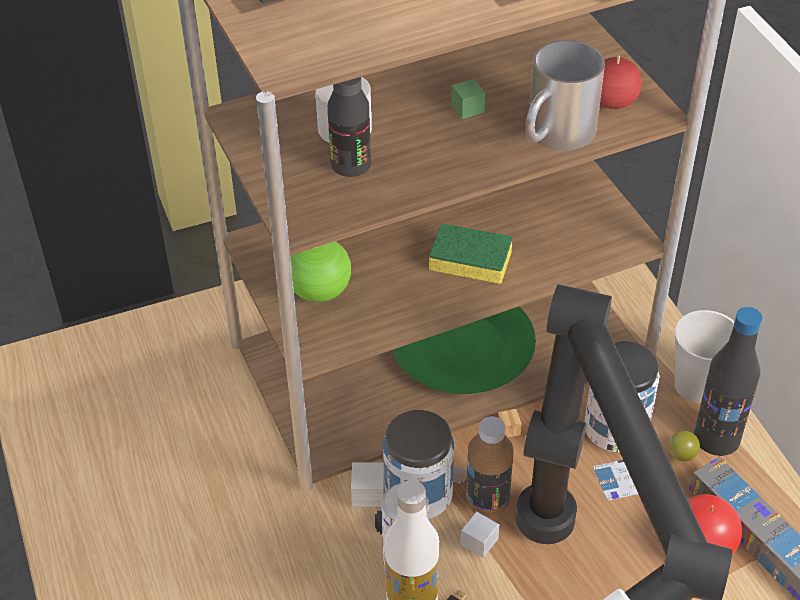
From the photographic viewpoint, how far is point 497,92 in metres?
1.56

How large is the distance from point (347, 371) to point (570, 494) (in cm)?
35.6

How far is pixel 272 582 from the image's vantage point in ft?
5.22

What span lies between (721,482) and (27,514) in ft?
2.81

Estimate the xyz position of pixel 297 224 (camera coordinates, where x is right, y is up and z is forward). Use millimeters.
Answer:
(-108, 80, 1414)

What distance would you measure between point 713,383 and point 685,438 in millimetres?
91

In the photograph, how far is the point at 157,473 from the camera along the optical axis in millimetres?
1701

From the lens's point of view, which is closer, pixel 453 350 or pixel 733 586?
pixel 733 586

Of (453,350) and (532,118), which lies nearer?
(532,118)

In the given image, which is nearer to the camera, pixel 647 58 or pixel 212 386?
pixel 212 386

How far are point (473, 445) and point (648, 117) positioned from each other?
1.417ft

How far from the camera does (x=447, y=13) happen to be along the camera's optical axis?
132.5 centimetres

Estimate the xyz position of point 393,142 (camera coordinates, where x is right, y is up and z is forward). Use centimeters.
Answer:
(-0.7, 17.7, 150.4)

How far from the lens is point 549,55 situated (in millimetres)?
1482

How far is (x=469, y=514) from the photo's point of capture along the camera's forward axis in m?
1.65

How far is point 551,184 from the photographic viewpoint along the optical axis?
175.5 cm

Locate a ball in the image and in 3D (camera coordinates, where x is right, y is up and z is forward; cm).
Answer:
(684,446), at (35.7, -18.4, 167.9)

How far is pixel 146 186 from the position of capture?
8.933 ft
